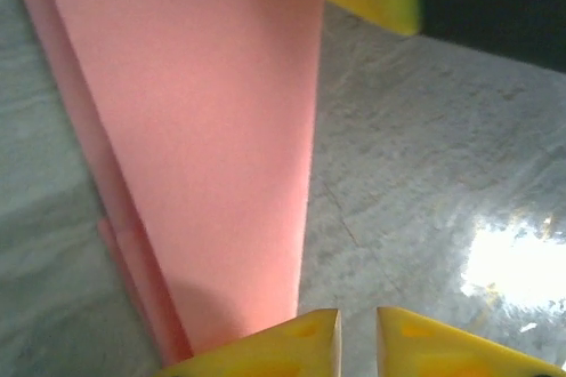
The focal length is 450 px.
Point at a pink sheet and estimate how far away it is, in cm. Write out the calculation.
Location: (193, 48)
Endpoints: (75, 126), (318, 39)
Span in the image = sqrt((318 - 75)^2 + (126 - 39)^2) = 258 px
Actual span ≈ 4.9 cm
Distance = focal length * actual span / span in the image = 450 * 4.9 / 258 = 8.5 cm
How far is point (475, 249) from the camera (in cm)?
15.3
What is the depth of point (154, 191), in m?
0.079
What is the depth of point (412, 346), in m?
0.072
